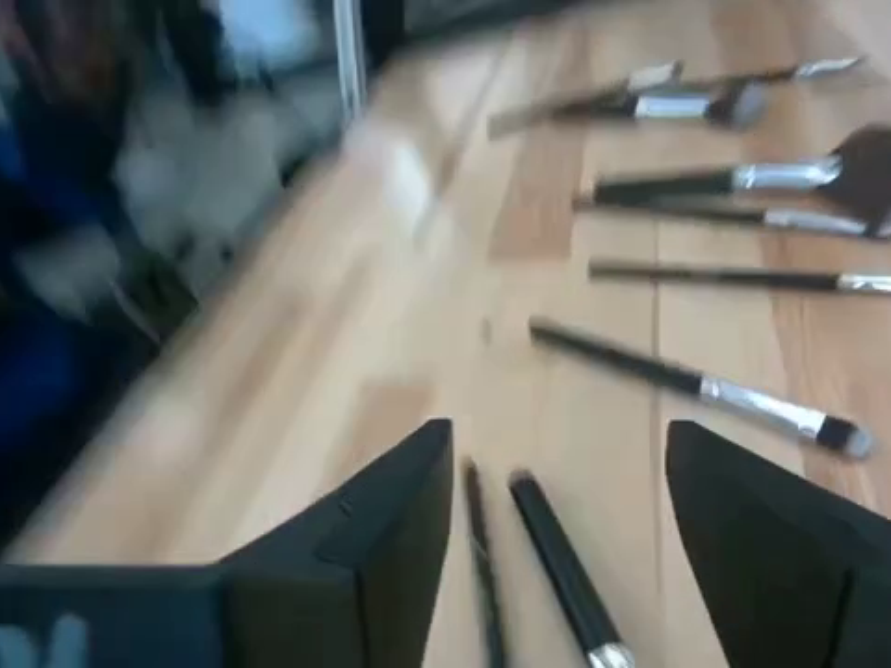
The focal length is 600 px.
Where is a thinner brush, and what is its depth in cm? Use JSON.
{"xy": [800, 420], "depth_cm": 19.7}
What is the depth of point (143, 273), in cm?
34.3
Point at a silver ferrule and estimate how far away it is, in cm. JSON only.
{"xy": [808, 175], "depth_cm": 27.8}
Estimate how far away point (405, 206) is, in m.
0.390
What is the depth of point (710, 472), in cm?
8.7
